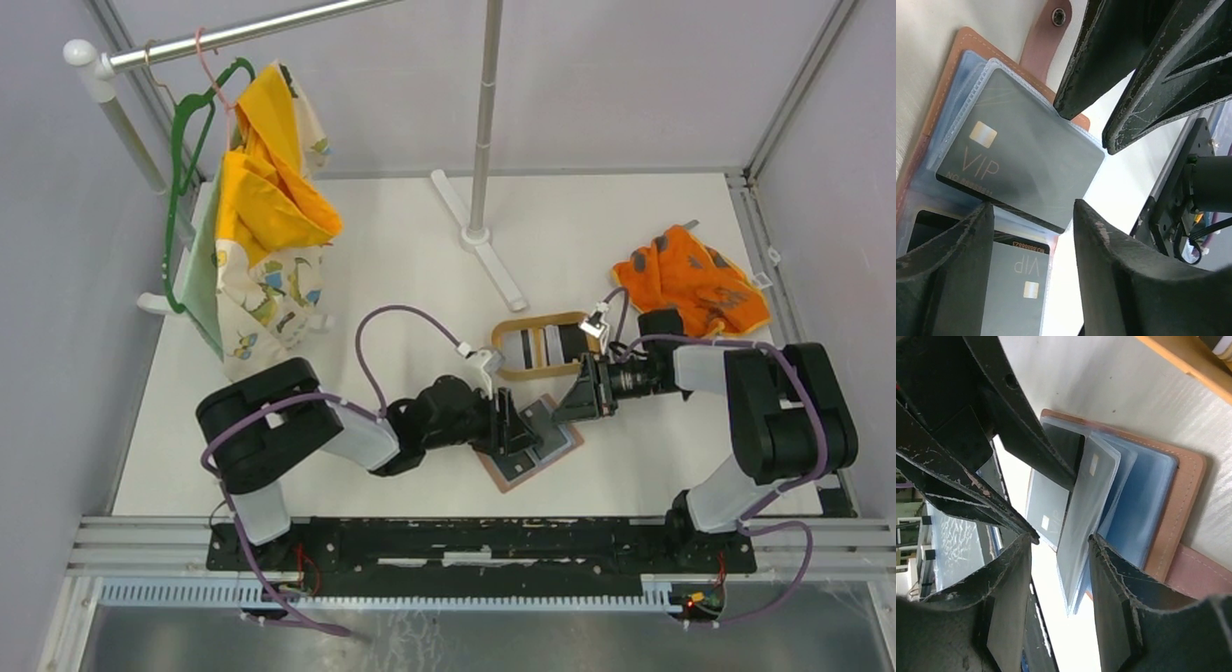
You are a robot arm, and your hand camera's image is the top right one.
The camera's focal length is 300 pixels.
Report fingertip-to-grey VIP card located at (1022, 151) range. No need to be exact. Answer: 1 in.
